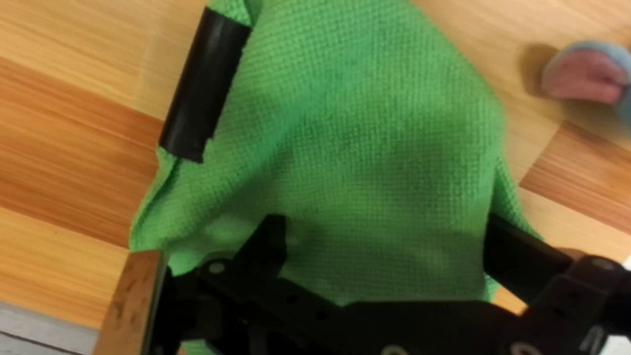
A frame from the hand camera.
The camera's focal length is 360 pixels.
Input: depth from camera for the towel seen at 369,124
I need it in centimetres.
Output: 13.4
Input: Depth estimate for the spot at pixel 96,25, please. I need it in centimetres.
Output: 13.7
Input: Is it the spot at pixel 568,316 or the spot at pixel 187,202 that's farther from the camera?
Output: spot at pixel 187,202
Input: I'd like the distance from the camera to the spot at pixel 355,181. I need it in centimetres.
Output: 14.1
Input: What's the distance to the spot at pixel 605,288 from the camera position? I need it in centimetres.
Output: 10.7
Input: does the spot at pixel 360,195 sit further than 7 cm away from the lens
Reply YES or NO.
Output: YES
